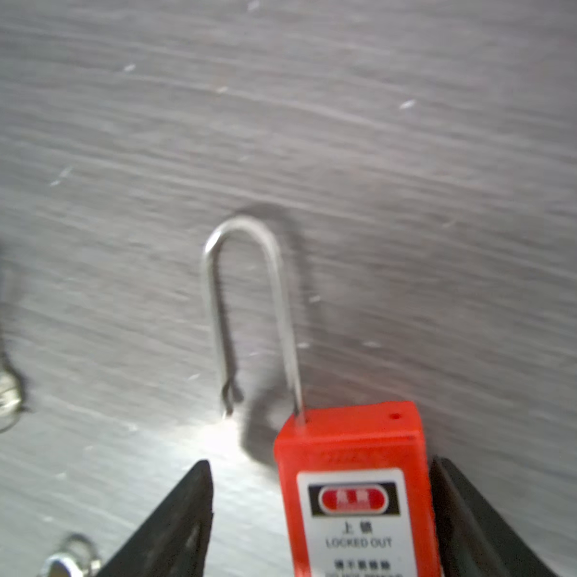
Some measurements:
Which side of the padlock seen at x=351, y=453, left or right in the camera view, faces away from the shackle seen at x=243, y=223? Right
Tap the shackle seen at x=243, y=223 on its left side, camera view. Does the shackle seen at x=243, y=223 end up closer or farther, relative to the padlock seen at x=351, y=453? Closer
